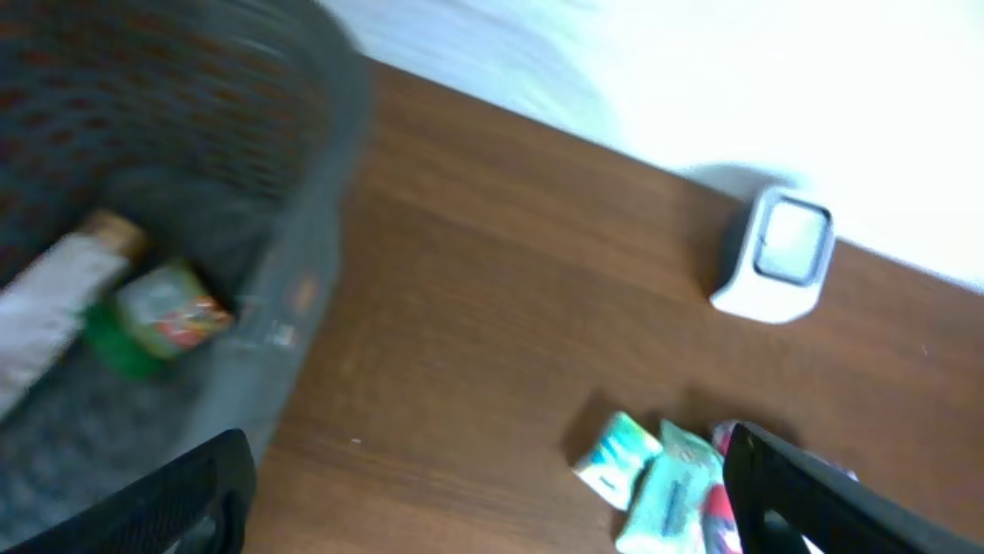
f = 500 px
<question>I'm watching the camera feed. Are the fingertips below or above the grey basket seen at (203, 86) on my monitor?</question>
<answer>below</answer>
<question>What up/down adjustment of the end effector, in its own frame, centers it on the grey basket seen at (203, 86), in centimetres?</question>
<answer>up: 4.2 centimetres</answer>
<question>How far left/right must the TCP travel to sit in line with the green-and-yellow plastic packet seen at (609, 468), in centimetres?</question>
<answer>right: 10.7 centimetres</answer>
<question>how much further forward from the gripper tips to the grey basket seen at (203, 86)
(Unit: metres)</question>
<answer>approximately 0.266 metres</answer>
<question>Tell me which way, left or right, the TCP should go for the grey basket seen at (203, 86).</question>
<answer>left</answer>
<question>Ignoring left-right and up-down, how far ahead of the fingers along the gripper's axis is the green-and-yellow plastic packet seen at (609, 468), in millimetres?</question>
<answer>approximately 265 millimetres</answer>
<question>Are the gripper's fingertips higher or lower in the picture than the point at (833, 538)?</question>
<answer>higher</answer>
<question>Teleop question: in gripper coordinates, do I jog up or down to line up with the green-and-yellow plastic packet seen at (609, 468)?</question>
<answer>down</answer>
